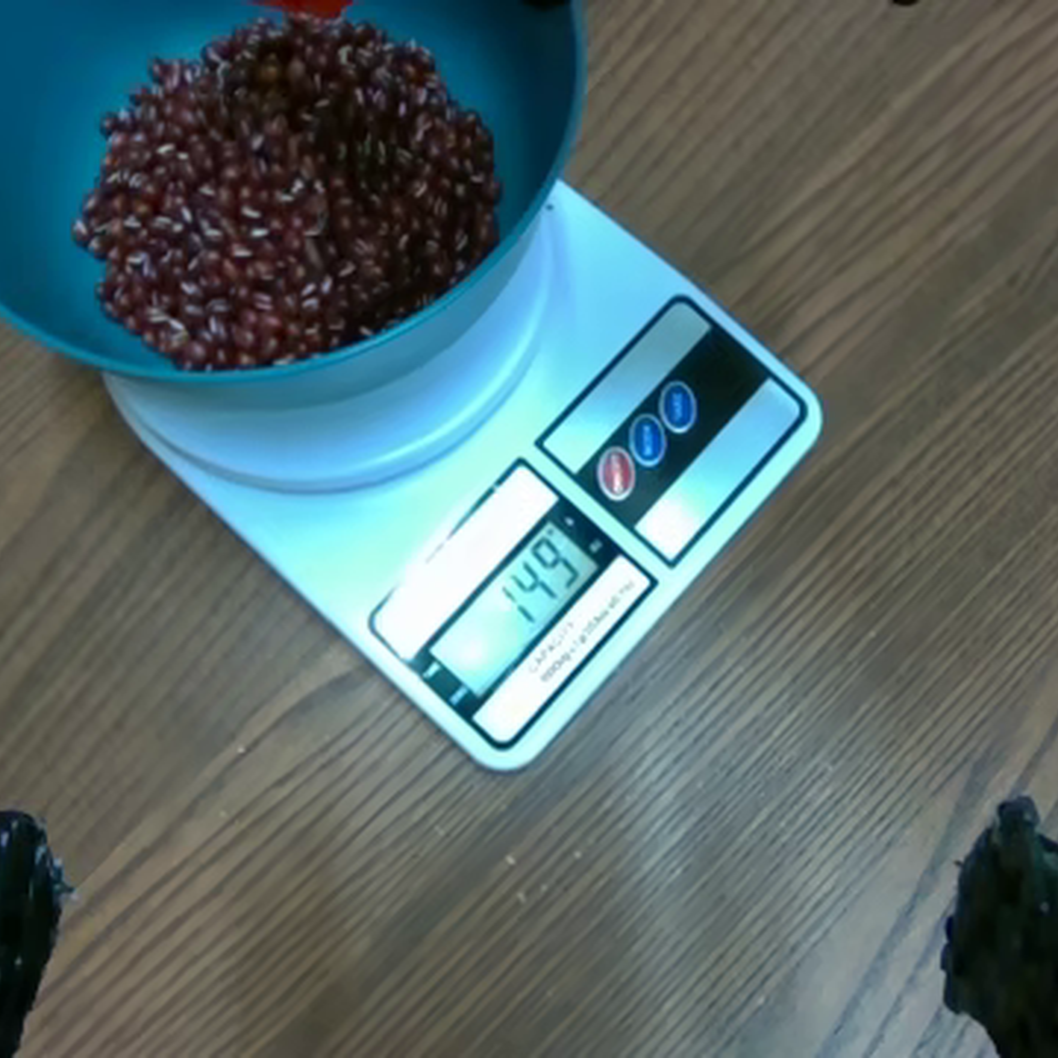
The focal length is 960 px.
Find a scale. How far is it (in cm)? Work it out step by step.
Location: (495, 504)
Edges: (301, 590), (636, 240)
Span in pixels = √((636 - 301)² + (590 - 240)²) = 484 px
Actual span ≈ 15.0 cm
Depth = focal length · actual span / span in pixels = 960 · 15.0 / 484 = 29.8 cm
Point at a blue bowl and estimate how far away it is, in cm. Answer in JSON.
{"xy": [19, 69], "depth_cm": 25.7}
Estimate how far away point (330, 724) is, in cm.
28.9
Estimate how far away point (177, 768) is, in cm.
28.7
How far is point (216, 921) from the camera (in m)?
0.276
